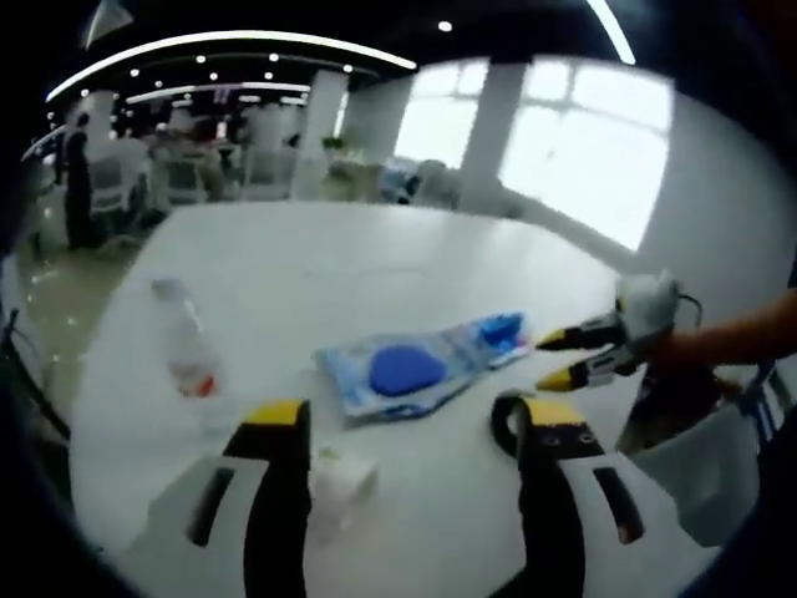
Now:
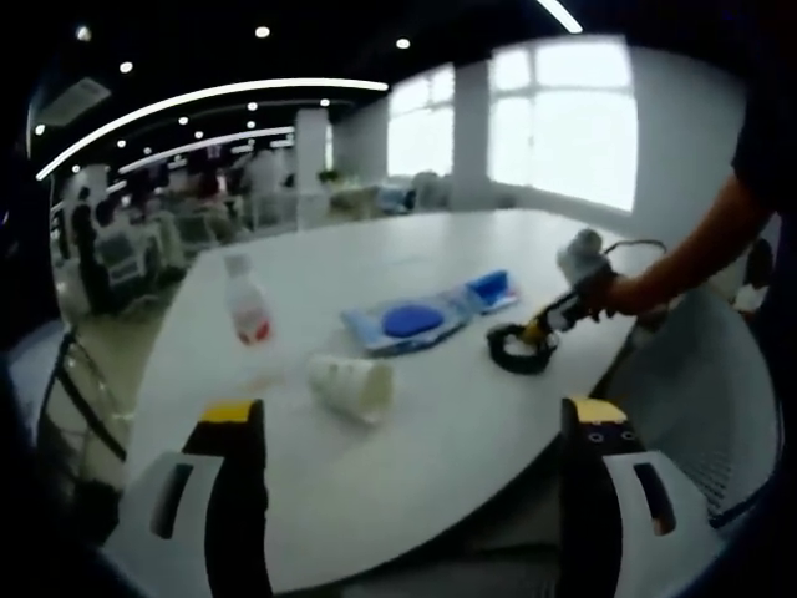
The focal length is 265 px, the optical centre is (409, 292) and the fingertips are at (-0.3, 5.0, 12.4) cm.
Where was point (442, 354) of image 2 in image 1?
[439, 425]
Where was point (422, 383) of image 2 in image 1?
[414, 467]
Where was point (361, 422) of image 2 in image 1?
[339, 529]
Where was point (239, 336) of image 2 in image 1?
[176, 387]
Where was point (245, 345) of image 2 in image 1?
[183, 397]
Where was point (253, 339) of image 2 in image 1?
[193, 393]
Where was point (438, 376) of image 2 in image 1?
[433, 462]
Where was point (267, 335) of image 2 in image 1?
[211, 390]
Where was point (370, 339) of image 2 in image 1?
[352, 397]
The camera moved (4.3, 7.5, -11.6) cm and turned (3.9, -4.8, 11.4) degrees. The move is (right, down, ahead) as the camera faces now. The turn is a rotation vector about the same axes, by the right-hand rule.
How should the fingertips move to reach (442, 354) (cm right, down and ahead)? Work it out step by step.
In image 1: (439, 425)
Lens distortion: too large to triangulate
Depth by eye ~ 38.3 cm
Right of the camera ~ 4.9 cm
Down from the camera ~ 9.1 cm
Offset = (right, down, depth) - fingertips = (4.9, 9.1, 38.3) - (-0.3, 5.0, 12.4) = (5.2, 4.1, 25.9) cm
Between the fingers? no
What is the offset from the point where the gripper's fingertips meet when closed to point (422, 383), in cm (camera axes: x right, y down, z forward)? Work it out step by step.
In image 1: (414, 467)
Lens distortion: too large to triangulate
Depth by eye ~ 33.1 cm
Right of the camera ~ 1.8 cm
Down from the camera ~ 11.8 cm
Offset = (right, down, depth) - fingertips = (1.8, 11.8, 33.1) - (-0.3, 5.0, 12.4) = (2.1, 6.8, 20.7) cm
Between the fingers? no
